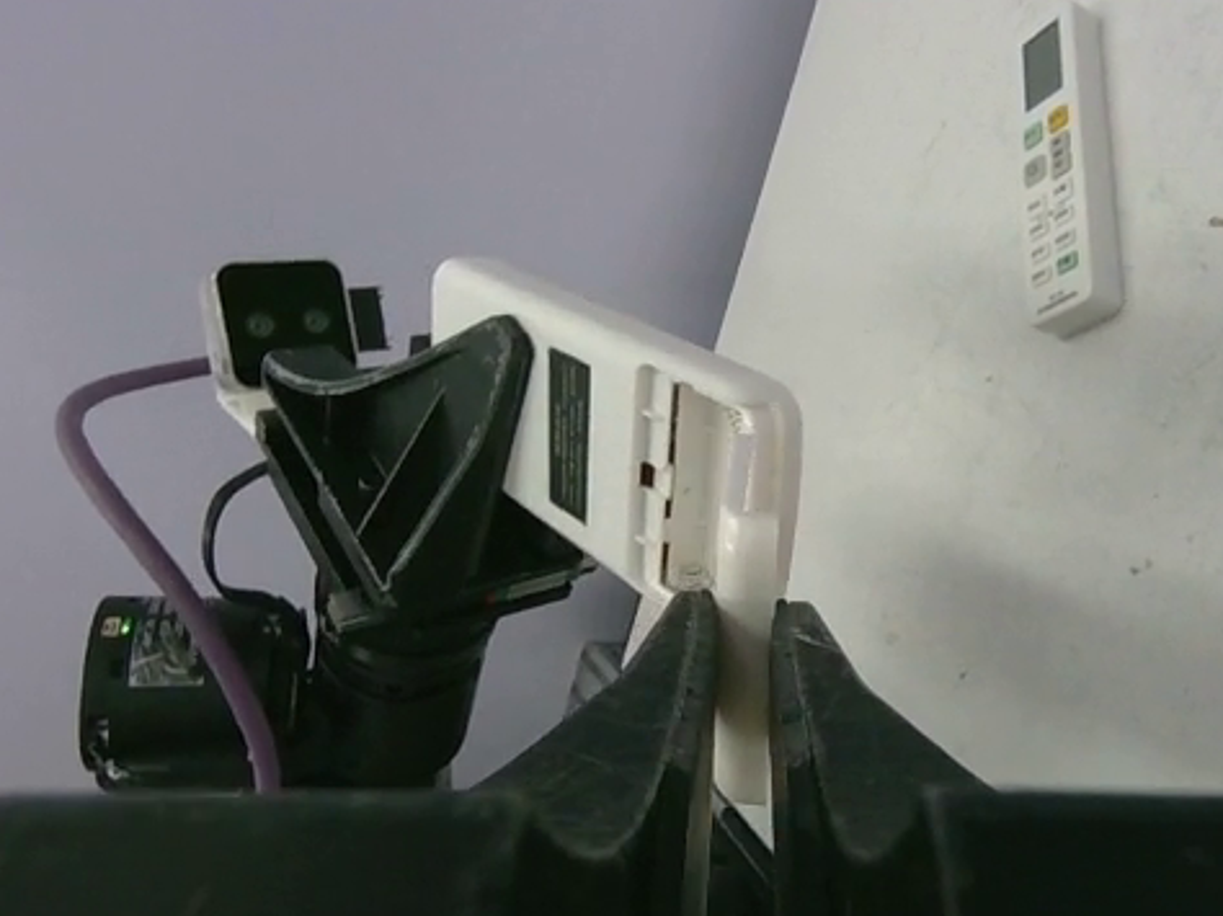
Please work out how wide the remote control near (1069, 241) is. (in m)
0.036 metres
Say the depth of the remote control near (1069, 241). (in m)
0.409 metres
